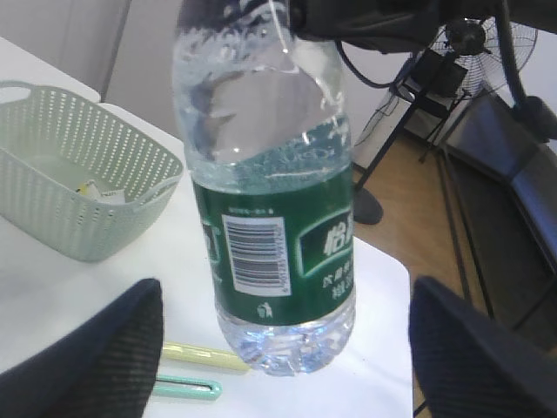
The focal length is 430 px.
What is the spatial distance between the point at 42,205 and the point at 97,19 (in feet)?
4.46

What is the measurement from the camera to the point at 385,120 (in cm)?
261.9

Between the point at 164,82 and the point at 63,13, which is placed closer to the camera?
the point at 63,13

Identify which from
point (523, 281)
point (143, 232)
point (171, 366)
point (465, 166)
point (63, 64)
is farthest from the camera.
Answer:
point (465, 166)

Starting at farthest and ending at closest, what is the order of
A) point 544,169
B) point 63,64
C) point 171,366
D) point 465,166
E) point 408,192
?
1. point 465,166
2. point 544,169
3. point 408,192
4. point 63,64
5. point 171,366

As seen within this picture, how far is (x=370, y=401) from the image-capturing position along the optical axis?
462 millimetres

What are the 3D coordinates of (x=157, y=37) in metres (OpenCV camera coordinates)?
(-0.468, -0.609, 1.671)

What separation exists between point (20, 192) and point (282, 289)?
1.125ft

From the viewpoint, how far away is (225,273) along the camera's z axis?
0.572ft

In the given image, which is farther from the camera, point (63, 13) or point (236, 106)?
point (63, 13)

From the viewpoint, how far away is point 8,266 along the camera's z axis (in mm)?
404

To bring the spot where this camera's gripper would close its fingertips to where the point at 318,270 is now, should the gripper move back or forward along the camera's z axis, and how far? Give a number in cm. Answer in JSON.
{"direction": "forward", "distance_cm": 5.0}

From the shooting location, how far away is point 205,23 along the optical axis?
147 millimetres

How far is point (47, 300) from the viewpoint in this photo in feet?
1.29

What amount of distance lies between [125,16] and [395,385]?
63.12 inches

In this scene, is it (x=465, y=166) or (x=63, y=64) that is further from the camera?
(x=465, y=166)

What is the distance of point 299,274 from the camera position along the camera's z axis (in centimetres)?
16.8

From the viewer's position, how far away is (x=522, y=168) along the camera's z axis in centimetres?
367.6

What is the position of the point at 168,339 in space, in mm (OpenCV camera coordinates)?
(-106, 139, 415)

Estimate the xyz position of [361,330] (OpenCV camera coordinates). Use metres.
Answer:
(0.105, 0.172, 0.547)

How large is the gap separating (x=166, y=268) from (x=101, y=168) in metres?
0.16

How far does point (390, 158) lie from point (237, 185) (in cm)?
333.4

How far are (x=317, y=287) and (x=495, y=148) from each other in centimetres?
410.1

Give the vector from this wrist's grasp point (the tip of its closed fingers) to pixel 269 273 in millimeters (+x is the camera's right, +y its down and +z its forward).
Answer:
(-6, -1, 46)

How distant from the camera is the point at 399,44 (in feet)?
0.63

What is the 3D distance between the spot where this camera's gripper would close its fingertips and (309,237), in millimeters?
45

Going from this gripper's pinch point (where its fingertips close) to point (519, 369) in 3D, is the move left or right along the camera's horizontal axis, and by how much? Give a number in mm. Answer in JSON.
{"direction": "right", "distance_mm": 39}
